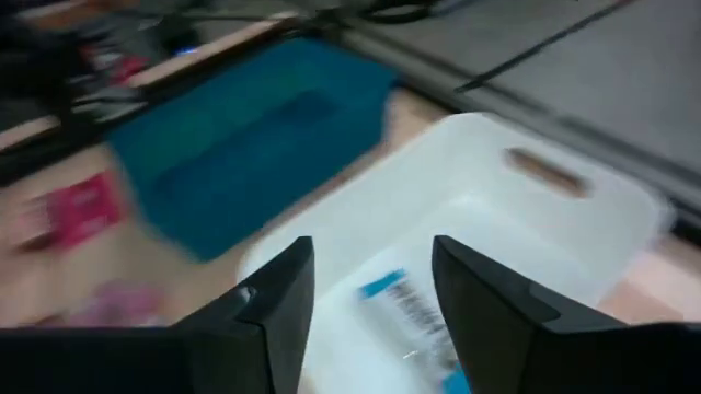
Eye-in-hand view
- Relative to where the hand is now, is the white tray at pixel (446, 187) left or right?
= right
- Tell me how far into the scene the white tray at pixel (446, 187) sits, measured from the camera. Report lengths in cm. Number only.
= 28.4
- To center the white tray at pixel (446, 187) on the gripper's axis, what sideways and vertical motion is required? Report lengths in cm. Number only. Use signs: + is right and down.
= 6.6, 3.8
